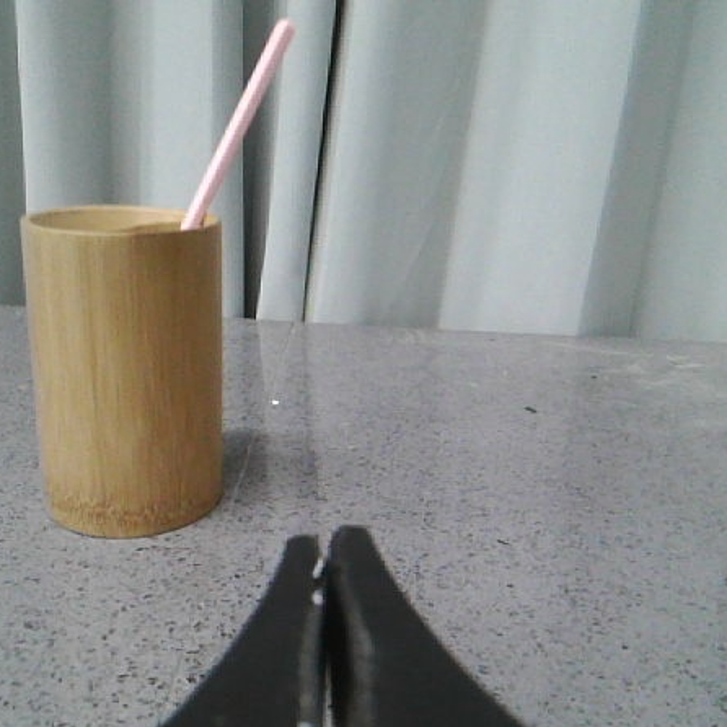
Measured left/right from the fingertips, the bamboo cylinder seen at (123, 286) sits 3.2 inches to the left.
From where the picture was taken, the bamboo cylinder is about 12.0 inches away.
